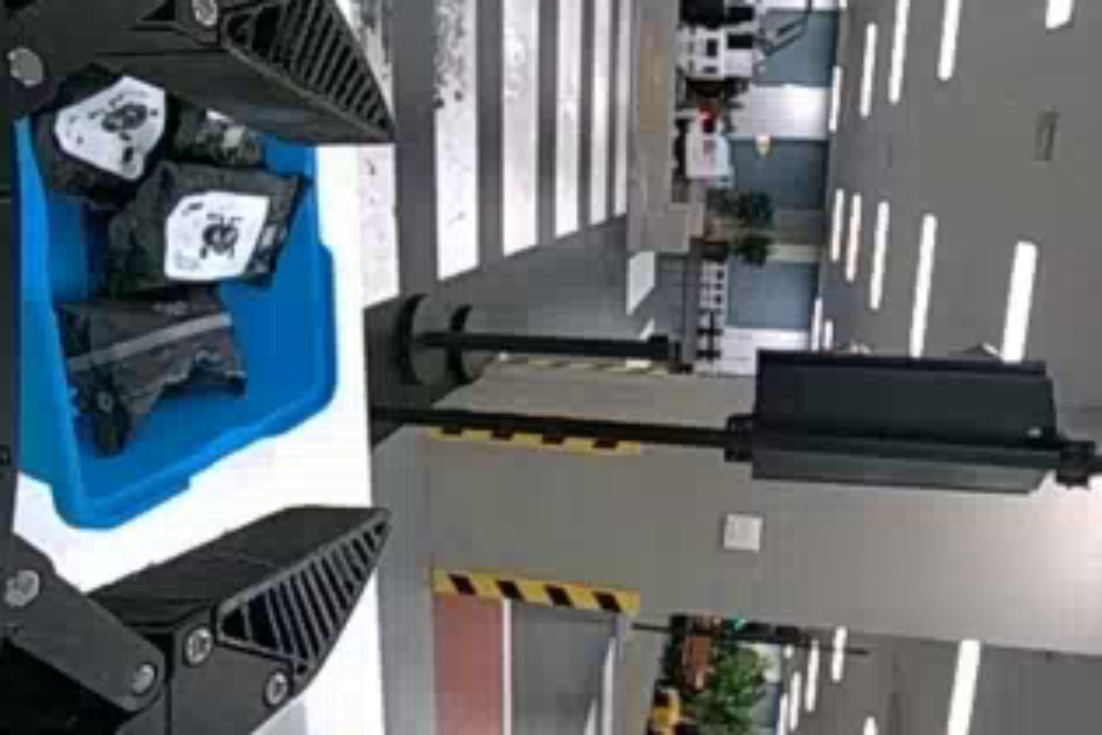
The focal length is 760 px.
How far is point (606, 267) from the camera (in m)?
6.07
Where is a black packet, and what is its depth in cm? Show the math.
Pixel: (204, 225)
Opposite edges: (208, 166), (208, 281)
Span in pixels = 281 − 166 = 115 px
True span ≈ 7.3 cm
Depth = focal length × true span / span in pixels = 760 × 7.3 / 115 = 48.2 cm
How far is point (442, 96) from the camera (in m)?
2.74
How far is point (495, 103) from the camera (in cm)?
325.9
